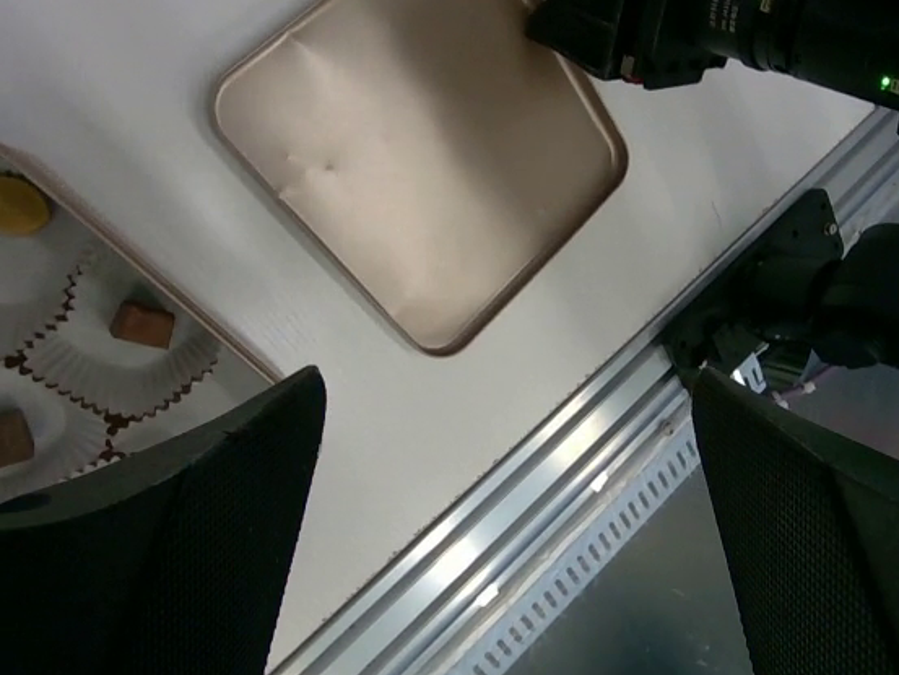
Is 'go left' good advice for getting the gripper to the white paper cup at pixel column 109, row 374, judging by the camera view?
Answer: Yes
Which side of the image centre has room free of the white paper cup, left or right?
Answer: Right
